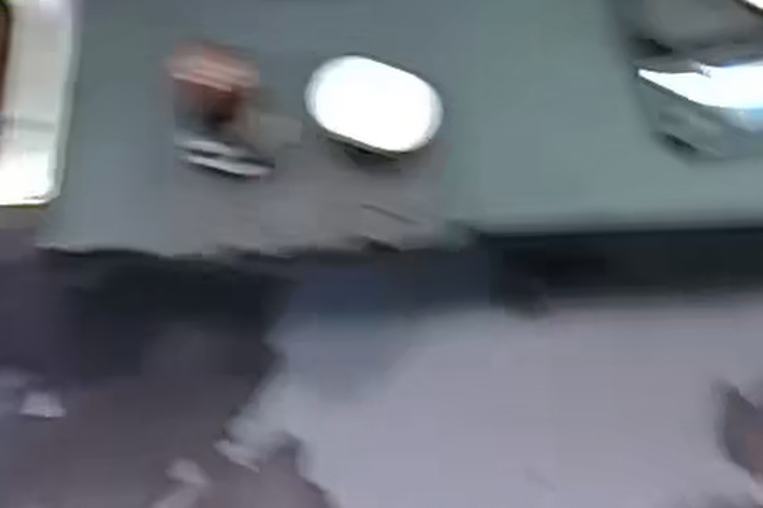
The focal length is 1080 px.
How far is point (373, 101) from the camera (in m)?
0.676
